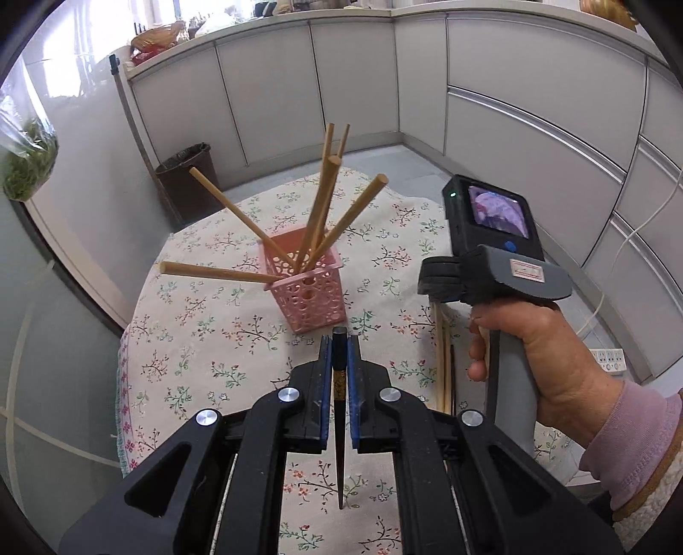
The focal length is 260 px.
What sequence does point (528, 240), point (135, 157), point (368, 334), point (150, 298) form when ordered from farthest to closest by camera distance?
point (135, 157), point (150, 298), point (368, 334), point (528, 240)

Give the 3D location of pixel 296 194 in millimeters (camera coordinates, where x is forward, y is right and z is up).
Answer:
(505, -91, 170)

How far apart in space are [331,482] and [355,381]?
0.191 meters

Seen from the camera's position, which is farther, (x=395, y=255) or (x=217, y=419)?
(x=395, y=255)

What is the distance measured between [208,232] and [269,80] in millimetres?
859

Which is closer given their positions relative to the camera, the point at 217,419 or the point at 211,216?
the point at 217,419

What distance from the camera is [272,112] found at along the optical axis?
0.976 metres

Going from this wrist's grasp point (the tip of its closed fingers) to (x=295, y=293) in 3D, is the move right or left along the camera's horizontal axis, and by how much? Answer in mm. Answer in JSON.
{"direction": "left", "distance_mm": 45}

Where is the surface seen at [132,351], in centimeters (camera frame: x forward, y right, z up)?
(30.8, -33.0, -11.5)

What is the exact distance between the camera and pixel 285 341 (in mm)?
308

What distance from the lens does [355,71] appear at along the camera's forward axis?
93.5 cm

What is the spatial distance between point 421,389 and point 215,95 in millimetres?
1224

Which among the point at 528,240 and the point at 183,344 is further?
the point at 183,344

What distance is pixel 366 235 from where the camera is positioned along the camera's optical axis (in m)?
0.413

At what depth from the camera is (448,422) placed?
0.234 feet

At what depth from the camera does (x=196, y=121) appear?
2.830 ft

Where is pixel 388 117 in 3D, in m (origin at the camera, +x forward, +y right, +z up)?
(1.171, 0.245, 0.842)

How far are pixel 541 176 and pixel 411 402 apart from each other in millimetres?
822

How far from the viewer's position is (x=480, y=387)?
0.782 feet

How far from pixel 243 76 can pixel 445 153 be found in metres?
0.933

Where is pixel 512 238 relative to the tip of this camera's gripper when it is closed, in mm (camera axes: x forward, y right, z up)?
(34, 128, 65)

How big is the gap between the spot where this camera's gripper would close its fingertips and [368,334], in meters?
0.175

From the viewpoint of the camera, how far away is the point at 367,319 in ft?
1.026

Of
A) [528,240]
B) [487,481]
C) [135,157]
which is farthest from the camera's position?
[135,157]

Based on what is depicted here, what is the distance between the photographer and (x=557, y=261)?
0.627 metres

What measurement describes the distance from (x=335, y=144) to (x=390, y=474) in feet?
4.340

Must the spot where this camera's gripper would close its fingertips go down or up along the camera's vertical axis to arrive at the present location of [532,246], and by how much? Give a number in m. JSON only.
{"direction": "up", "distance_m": 0.060}
